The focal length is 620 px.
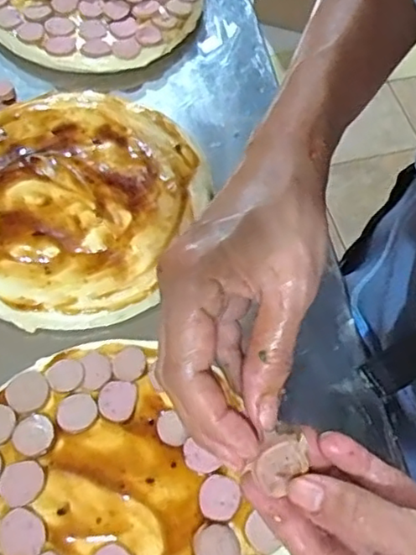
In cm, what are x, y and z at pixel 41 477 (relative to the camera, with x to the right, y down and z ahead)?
(-9.6, 11.5, 36.3)

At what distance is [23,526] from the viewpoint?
349mm

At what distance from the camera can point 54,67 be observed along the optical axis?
1.726ft

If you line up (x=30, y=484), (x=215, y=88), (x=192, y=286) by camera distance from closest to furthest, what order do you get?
(x=192, y=286) < (x=30, y=484) < (x=215, y=88)

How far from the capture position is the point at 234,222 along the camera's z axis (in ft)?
0.838

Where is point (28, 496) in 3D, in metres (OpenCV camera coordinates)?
(-0.102, 0.124, 0.358)

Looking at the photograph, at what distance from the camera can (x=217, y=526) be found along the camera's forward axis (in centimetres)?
35.6

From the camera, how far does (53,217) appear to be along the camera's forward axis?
0.453m

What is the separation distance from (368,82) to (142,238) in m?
0.199

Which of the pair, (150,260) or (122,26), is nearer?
(150,260)

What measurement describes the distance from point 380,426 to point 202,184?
213 millimetres

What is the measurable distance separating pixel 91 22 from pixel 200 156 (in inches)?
6.90

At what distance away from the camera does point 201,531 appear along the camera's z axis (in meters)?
0.355

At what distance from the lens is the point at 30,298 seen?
0.420 meters

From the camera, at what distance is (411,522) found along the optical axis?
9.32 inches

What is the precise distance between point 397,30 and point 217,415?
0.215m

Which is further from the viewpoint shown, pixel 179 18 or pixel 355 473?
pixel 179 18

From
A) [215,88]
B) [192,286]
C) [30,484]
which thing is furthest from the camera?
[215,88]

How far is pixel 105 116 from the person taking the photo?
1.609ft

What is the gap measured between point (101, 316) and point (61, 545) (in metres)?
0.142

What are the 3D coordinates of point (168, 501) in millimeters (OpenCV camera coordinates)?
(-23, 128, 363)

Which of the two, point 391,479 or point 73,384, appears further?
point 73,384

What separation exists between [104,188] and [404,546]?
0.322 metres
